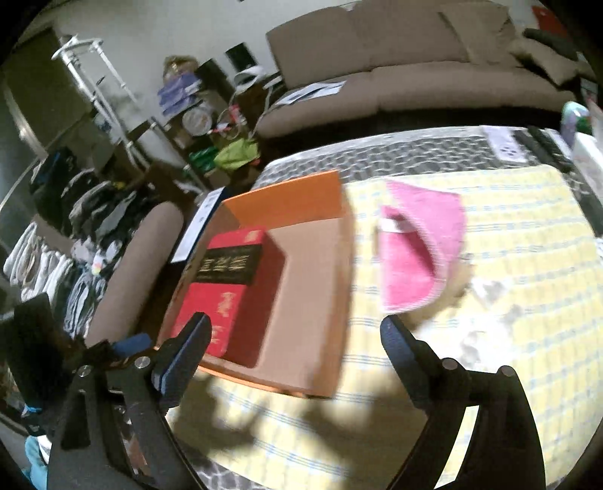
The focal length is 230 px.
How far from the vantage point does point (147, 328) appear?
72.2 cm

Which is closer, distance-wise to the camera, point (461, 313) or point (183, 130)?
point (461, 313)

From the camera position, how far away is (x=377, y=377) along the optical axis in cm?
22.3

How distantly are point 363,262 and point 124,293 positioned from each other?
0.78 metres

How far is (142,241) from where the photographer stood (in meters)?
0.75

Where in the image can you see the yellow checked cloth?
(520,241)

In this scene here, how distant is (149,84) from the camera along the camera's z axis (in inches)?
47.91

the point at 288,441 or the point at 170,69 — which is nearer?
the point at 288,441

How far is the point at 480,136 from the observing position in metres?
0.37

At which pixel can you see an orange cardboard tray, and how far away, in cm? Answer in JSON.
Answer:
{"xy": [290, 204], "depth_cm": 39.8}

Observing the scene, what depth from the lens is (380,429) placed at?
18.2cm

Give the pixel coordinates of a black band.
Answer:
(230,265)

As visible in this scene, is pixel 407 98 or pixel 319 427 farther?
pixel 407 98

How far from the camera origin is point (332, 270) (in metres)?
0.34

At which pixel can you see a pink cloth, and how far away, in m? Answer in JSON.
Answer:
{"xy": [418, 249], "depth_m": 0.214}

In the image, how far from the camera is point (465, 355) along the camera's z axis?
0.624 feet

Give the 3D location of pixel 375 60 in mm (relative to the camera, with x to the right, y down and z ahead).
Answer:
(477, -1146, 992)

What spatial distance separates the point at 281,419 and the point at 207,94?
6.045 ft

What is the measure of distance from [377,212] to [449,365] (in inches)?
12.96

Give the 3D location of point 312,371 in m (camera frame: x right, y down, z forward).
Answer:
(0.020, 0.150, 0.260)

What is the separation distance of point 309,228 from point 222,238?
15.2 centimetres
